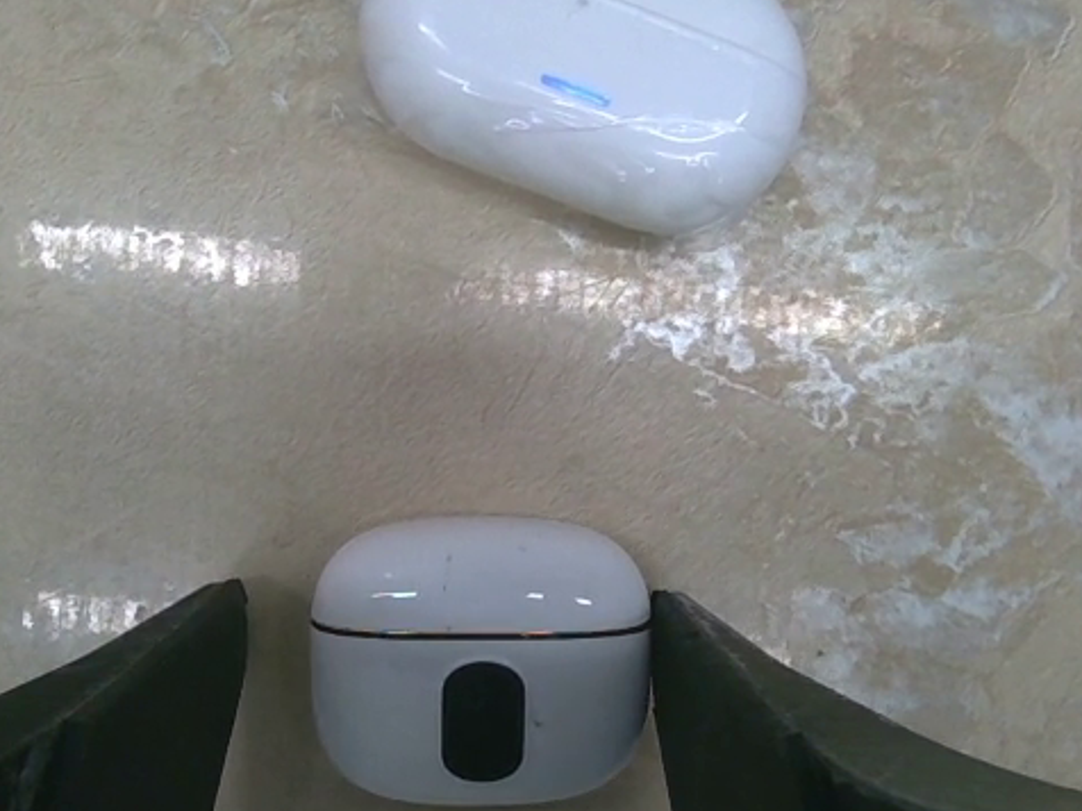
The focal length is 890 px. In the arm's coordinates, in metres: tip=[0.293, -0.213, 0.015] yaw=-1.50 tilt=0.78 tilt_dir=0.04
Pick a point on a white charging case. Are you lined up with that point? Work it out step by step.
White charging case: pixel (483, 646)
Spot straight below the gripper: (445, 612)
Gap right in the image ≈ 0.005 m
Gap up in the image ≈ 0.000 m
Image right, in the arm's axes = (cos(yaw), sin(yaw)) = (cos(-1.50), sin(-1.50)) = (0.071, -0.997)
Image up, in the arm's axes = (-sin(yaw), cos(yaw)) = (0.997, 0.071)
Move = gap right · image right + gap up · image up = 0.005 · (0.071, -0.997) + 0.000 · (0.997, 0.071) = (0.000, -0.005) m
Target = tip + move = (0.293, -0.213) + (0.000, -0.005) = (0.293, -0.218) m
Length of the move = √(0.000² + (-0.005)²) = 0.005 m
Lined up (within 0.02 m)? 0.005 < 0.02, so yes
